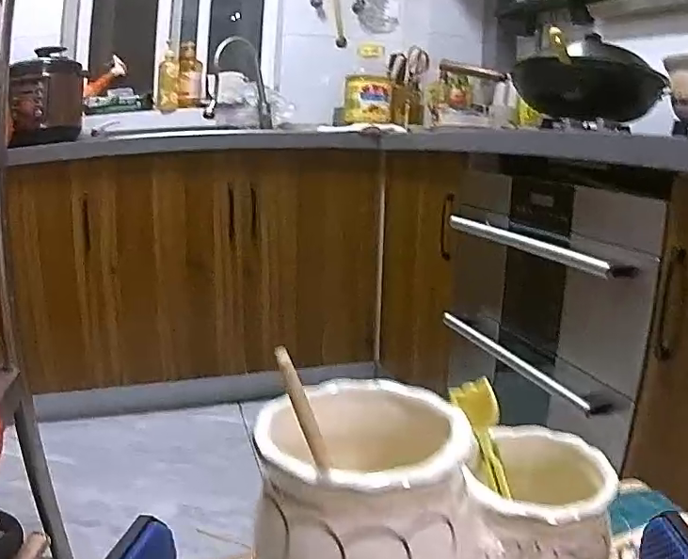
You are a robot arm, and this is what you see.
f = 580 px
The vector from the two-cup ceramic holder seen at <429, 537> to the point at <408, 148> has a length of 1.32 m.
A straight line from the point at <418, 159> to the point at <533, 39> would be 0.76 m long.
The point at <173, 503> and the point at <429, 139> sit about 1.00 m from each other.
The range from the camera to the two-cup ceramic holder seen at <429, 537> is 0.19 m.
